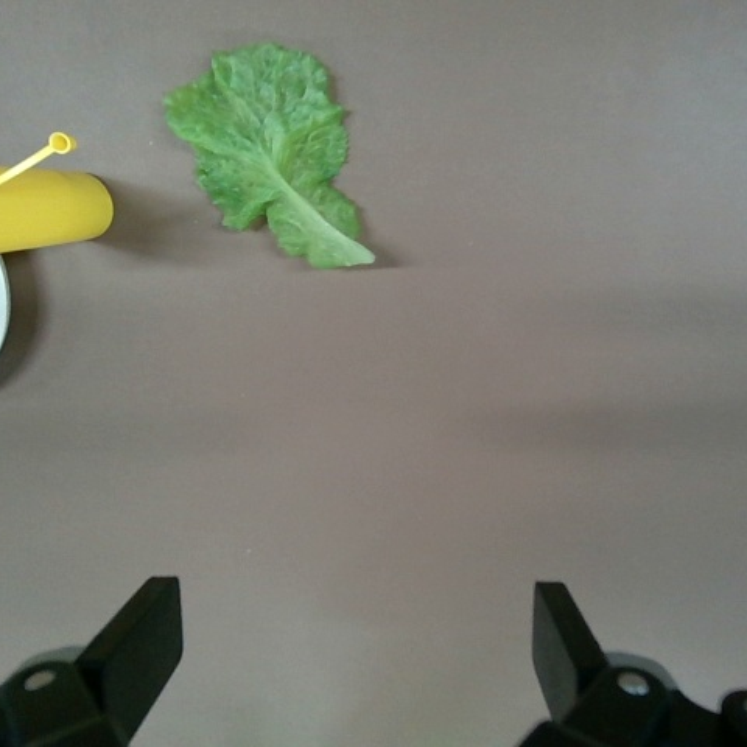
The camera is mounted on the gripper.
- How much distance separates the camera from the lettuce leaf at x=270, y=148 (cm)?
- Maybe 40.8 cm.
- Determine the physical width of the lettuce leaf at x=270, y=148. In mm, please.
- I'd put it at 110 mm.
